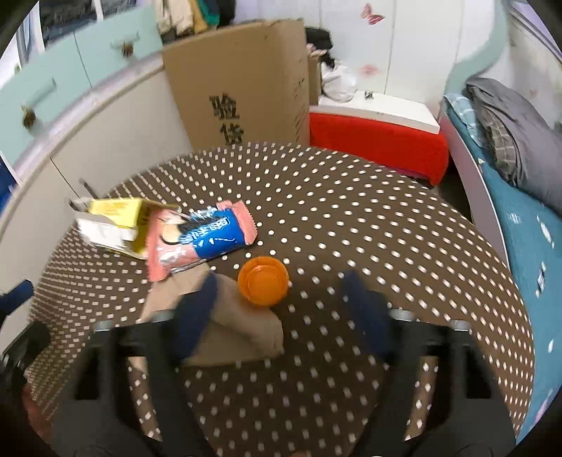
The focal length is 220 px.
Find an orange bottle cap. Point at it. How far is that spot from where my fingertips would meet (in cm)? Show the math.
Where the fingertips would meet: pixel (284, 276), depth ≈ 12.9 cm
Orange bottle cap: pixel (263, 281), depth ≈ 12.0 cm
Forward = object depth - fingertip depth = 12.0 - 12.9 = -0.9 cm
Right of the fingertips ≈ -1.2 cm
Down from the fingertips ≈ 0.0 cm
Straight-line distance = √(forward² + right² + down²) = √((-0.9)² + (-1.2)² + 0.0²) = 1.5 cm
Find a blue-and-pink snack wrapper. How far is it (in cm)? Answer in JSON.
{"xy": [207, 239], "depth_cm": 13.4}
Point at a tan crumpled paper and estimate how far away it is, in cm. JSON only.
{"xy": [239, 330], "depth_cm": 10.2}
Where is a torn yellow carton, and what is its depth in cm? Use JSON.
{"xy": [112, 225], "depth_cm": 12.1}
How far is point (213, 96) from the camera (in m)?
0.64
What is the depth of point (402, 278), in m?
0.12
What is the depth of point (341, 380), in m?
0.09
